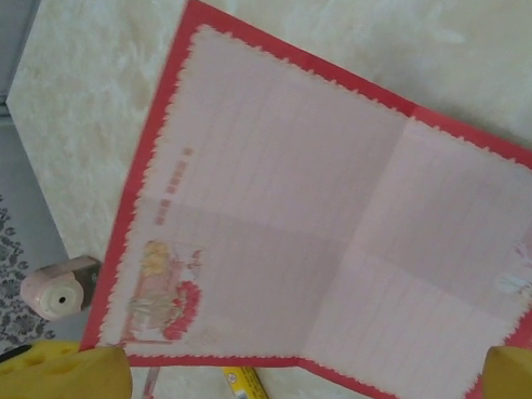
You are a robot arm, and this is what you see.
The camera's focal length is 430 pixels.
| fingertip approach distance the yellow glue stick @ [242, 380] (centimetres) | 21.1 |
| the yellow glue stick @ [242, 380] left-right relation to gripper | left |
